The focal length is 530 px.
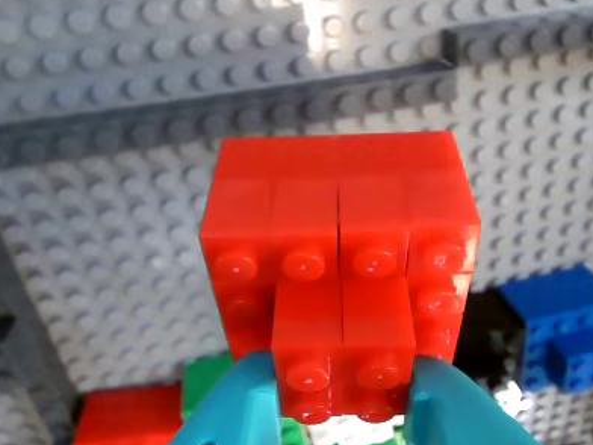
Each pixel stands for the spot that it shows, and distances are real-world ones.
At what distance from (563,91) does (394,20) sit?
52mm

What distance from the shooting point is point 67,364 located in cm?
15.8

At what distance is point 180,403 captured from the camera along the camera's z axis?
157 millimetres

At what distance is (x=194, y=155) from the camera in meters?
0.131

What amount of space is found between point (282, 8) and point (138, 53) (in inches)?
1.32

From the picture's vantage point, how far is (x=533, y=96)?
0.139m

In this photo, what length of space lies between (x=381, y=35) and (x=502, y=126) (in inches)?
1.71

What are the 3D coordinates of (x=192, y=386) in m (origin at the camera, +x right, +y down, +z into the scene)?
(-0.030, 0.047, 0.153)

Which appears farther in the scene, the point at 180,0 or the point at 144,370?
the point at 144,370

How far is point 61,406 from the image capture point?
15.3 centimetres

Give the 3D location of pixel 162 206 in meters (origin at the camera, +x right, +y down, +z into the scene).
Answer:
(-0.034, -0.004, 0.136)

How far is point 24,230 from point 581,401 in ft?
0.677

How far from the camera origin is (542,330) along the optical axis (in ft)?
0.493

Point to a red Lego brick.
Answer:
(342, 241)

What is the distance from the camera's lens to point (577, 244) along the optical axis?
6.53 inches

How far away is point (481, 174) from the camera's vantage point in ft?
0.481

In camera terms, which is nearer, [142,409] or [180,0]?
[180,0]
